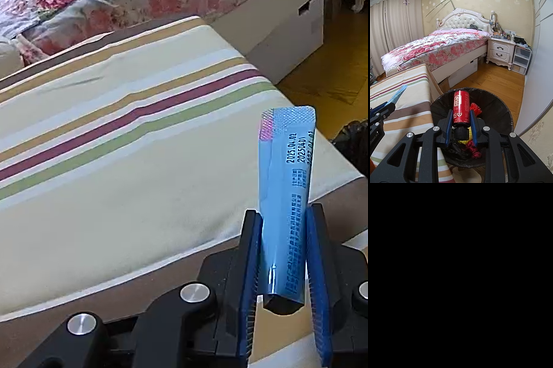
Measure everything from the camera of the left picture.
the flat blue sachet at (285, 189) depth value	124 mm
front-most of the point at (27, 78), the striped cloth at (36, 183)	the striped cloth at (36, 183)
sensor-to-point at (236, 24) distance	909 mm
